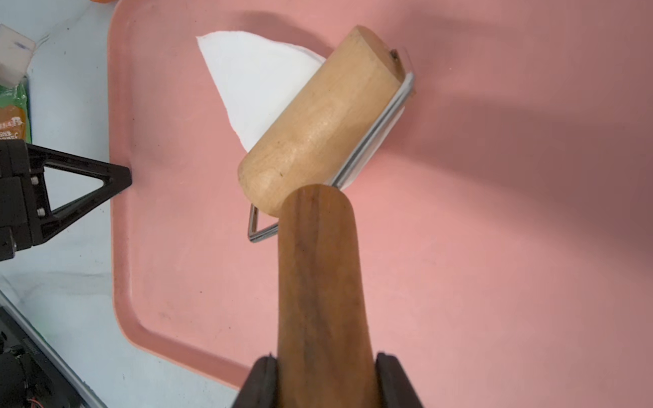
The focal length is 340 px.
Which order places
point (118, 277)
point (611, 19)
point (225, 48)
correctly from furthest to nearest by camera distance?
point (118, 277) > point (225, 48) > point (611, 19)

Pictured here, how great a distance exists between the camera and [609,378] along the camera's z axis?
0.148m

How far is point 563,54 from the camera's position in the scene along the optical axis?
14.4 cm

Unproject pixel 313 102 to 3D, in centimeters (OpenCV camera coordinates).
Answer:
(-0.6, -4.3, 14.8)

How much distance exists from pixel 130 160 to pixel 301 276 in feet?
0.851

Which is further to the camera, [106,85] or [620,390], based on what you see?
[106,85]

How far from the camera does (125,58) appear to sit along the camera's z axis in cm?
28.4

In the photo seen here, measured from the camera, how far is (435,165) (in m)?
0.173

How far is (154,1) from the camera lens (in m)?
0.262

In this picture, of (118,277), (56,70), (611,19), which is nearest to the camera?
(611,19)

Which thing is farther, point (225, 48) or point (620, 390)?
point (225, 48)

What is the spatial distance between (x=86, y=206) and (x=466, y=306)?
0.260 m

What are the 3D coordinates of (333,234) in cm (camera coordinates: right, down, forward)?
(0.2, 0.8, 9.8)

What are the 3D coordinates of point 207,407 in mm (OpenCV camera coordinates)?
(-91, 144, 267)

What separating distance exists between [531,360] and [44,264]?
455 mm

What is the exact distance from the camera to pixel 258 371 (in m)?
0.087

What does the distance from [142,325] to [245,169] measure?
0.212m

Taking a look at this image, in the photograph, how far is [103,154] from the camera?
30.7 centimetres

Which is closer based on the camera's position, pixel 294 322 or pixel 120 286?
pixel 294 322

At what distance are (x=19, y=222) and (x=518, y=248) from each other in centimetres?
28.1

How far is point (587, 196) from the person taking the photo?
0.476 ft

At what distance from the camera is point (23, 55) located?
21.7cm

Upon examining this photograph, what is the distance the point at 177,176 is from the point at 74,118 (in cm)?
15.8
